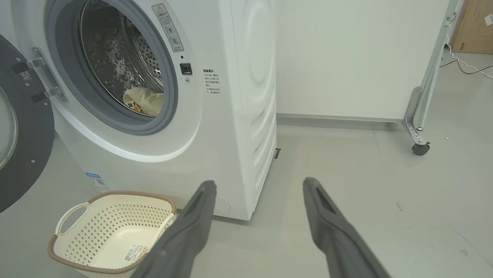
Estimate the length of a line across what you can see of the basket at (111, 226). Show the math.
Physical span ≈ 23.8 cm
Edge pixels: (77, 270), (138, 192)
Apparent span = √((138 − 77)² + (270 − 192)²) = 99 px
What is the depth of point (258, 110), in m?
0.63
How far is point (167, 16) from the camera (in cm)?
38.9
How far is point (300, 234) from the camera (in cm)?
66.8
